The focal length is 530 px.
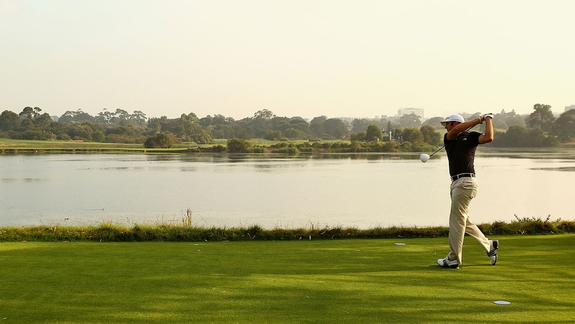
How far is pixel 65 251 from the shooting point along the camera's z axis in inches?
294

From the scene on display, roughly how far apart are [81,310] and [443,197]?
23.2m

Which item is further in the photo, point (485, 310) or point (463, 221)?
point (463, 221)

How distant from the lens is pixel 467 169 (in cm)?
619

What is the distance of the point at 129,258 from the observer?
6871 millimetres

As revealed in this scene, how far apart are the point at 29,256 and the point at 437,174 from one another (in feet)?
130

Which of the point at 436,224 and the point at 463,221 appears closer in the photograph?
the point at 463,221

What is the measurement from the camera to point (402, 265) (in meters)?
6.43

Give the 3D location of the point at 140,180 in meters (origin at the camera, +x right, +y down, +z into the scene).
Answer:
(-9.89, 1.26, 35.78)

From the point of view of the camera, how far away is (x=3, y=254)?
23.4 feet

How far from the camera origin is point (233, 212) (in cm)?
2027

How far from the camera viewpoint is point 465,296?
4867mm

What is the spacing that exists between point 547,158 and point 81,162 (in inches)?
2182

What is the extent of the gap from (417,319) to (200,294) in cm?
199

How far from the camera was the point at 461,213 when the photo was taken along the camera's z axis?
626 cm

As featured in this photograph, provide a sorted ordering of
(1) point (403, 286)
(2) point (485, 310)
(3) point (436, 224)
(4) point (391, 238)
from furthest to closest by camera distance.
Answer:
1. (3) point (436, 224)
2. (4) point (391, 238)
3. (1) point (403, 286)
4. (2) point (485, 310)

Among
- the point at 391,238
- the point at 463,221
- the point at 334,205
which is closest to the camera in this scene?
the point at 463,221

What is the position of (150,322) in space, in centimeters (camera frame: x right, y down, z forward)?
(-107, 125, 414)

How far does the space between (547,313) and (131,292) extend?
145 inches

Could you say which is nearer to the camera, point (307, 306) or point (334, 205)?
point (307, 306)

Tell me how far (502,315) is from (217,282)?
106 inches

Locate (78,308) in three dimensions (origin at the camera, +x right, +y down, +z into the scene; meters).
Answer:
(-1.78, 1.25, 4.54)

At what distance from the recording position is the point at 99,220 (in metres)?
17.8
